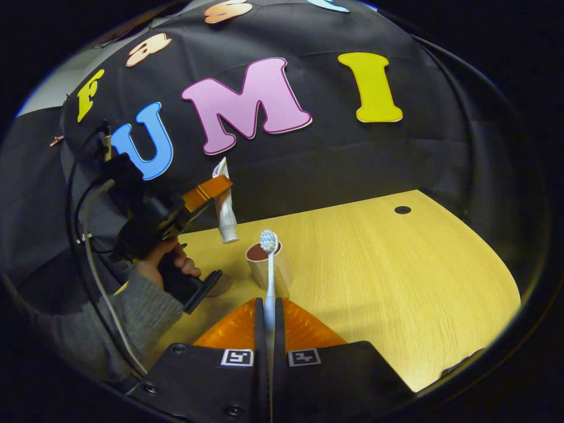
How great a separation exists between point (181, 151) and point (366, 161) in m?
0.612

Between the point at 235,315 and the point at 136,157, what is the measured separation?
763 mm

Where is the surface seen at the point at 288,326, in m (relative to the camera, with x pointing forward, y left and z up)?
(0.092, -0.005, -0.076)

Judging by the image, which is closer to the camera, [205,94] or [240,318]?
[240,318]

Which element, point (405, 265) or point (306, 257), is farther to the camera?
point (306, 257)

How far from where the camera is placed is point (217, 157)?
56.6cm

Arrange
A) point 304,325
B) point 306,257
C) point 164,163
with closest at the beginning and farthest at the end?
point 304,325 → point 306,257 → point 164,163

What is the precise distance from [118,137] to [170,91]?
311 mm

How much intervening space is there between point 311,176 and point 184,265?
48.6 cm

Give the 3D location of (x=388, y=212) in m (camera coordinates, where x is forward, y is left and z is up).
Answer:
(0.499, -0.319, -0.001)

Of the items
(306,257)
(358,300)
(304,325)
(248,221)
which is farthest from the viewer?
(248,221)

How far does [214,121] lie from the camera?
494 millimetres

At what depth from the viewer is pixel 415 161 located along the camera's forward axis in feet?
1.659

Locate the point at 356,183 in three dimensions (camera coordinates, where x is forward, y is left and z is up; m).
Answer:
(0.592, -0.252, 0.106)

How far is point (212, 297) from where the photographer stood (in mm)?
368

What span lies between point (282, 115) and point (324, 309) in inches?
21.62

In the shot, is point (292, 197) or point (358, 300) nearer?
point (358, 300)

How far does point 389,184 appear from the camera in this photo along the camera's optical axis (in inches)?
22.68

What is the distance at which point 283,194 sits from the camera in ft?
2.109

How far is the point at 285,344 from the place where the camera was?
0.073 m

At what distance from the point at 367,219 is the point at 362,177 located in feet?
0.553

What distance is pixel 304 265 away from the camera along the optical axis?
40.5 cm

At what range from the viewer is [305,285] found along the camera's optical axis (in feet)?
1.129
